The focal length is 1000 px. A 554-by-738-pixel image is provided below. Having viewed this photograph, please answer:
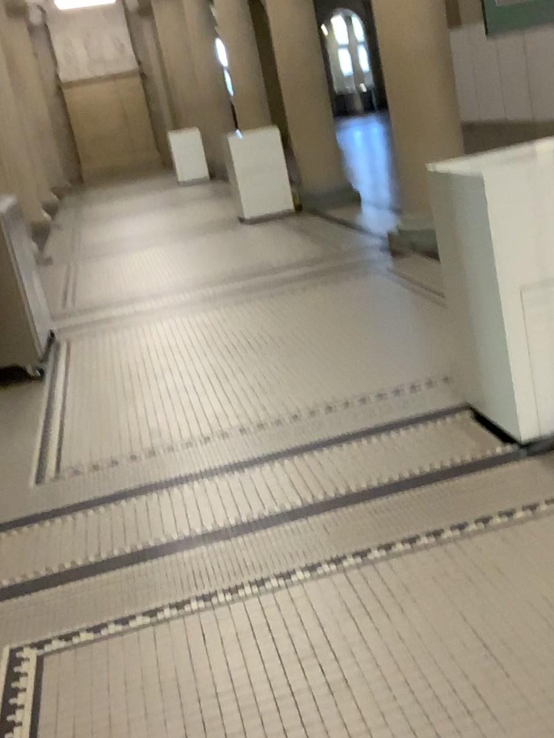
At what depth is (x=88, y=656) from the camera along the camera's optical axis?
2759mm

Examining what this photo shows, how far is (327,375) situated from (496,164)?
169 centimetres

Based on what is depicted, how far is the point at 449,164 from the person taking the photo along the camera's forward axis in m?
3.38

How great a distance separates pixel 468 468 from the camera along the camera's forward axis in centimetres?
344

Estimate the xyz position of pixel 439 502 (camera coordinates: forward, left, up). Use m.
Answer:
(3.24, -0.53, -0.43)

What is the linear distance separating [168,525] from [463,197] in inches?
60.2

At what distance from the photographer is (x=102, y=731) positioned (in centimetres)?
241

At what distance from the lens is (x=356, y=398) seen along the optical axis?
4.38 m

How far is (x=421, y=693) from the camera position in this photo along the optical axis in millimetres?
2292

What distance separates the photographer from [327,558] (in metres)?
3.03

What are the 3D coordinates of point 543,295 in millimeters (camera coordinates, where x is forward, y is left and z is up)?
(3442, -926, 255)

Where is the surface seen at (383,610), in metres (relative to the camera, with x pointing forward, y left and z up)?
(2.67, -0.29, -0.64)

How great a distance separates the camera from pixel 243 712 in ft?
7.78

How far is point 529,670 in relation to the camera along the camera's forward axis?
228cm
